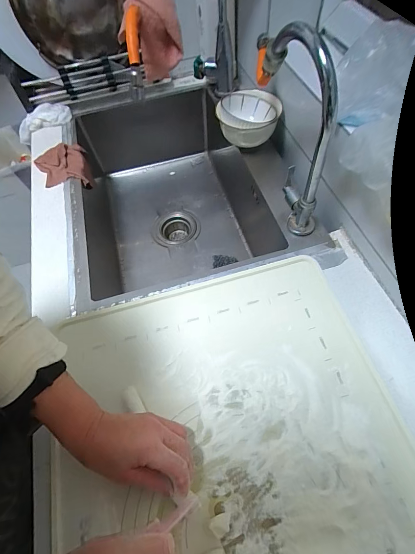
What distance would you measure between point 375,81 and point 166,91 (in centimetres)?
57.3

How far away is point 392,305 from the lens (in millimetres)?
463

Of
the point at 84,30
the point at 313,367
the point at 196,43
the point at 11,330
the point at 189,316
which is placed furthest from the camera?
the point at 196,43

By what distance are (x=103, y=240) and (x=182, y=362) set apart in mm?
549

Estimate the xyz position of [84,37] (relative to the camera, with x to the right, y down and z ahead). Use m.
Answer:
(-0.275, -0.536, 0.677)

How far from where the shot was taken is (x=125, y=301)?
497 mm

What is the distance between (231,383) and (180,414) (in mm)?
80

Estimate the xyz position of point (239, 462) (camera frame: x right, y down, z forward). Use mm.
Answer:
(39, 231, 377)

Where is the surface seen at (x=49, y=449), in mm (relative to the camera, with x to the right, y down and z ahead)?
(-215, 234, 411)

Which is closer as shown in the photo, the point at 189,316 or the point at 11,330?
the point at 11,330

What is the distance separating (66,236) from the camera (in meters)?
0.580

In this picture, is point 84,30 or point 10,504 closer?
point 10,504

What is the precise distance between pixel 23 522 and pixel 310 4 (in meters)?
0.953

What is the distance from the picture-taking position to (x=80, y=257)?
557 mm

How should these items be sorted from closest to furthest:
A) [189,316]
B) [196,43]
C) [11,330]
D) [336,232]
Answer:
1. [11,330]
2. [189,316]
3. [336,232]
4. [196,43]

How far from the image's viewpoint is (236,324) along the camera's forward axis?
0.471 meters

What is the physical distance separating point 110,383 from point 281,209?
453 mm

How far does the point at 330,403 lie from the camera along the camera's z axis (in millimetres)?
401

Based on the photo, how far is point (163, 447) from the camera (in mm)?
324

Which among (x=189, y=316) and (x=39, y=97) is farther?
(x=39, y=97)

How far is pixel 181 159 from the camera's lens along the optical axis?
0.939 m

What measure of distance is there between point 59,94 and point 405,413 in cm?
95.3

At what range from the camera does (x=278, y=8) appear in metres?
0.618
